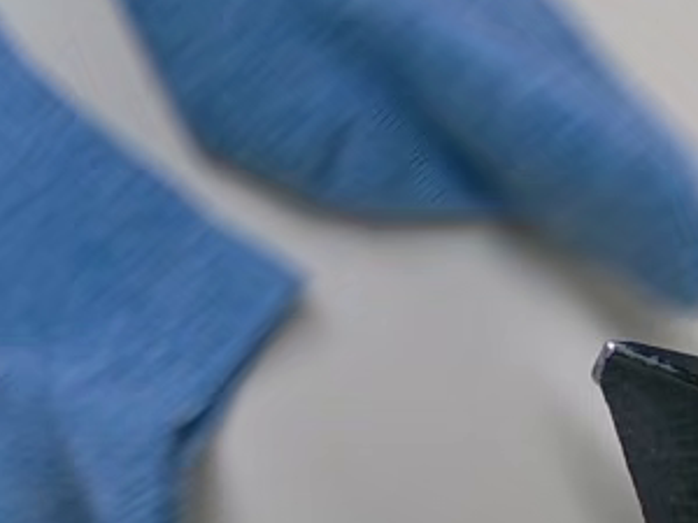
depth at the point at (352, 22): 145 mm.
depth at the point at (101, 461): 126 mm.
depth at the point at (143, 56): 154 mm.
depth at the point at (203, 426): 134 mm.
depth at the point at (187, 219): 145 mm.
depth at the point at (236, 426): 134 mm.
